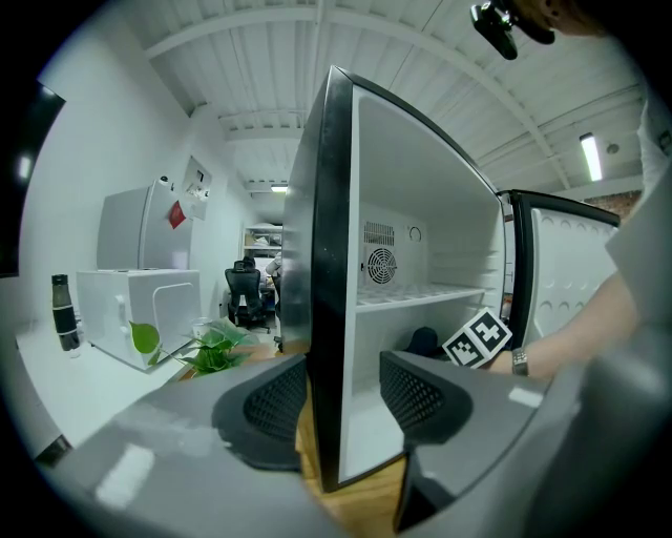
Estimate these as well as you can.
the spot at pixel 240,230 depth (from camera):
115.4 inches.
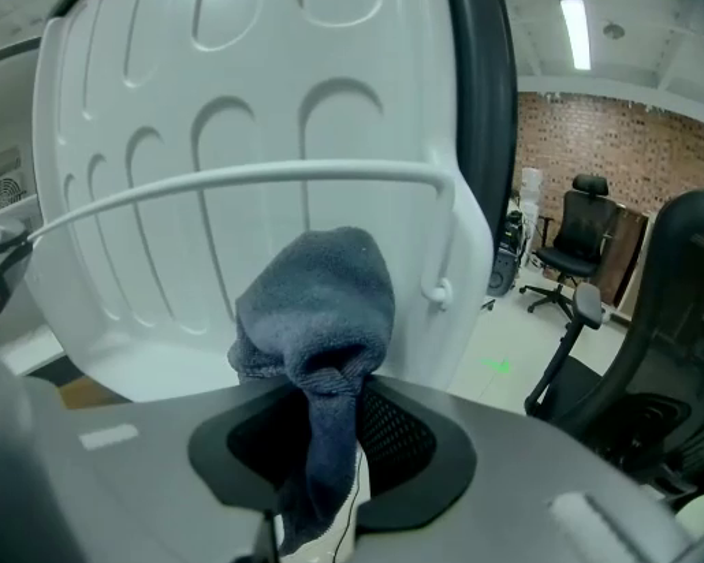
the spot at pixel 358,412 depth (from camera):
3.8 inches.
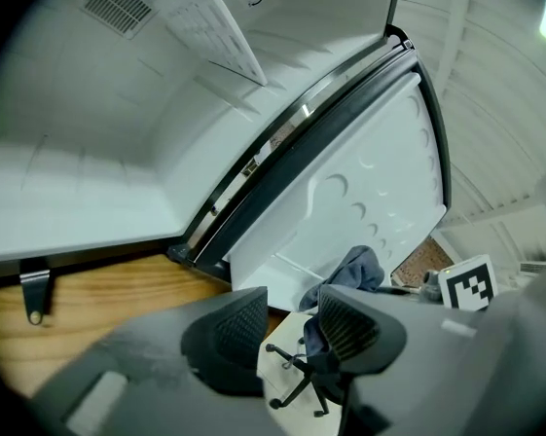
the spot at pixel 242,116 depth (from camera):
5.7 inches.
